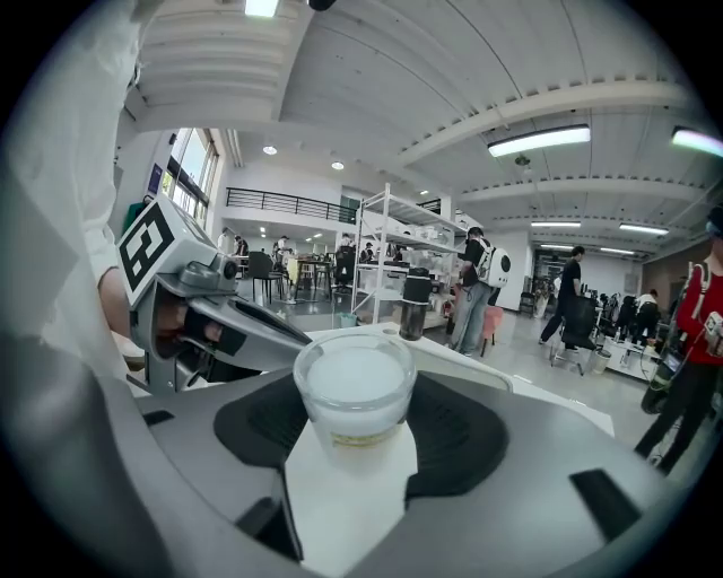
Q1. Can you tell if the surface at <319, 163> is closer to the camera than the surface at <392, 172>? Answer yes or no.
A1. no

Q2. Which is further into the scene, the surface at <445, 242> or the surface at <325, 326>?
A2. the surface at <445, 242>

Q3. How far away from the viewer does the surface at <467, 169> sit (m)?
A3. 2.47 meters

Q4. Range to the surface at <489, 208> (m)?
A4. 3.75 meters

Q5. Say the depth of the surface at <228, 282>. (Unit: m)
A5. 0.15 meters

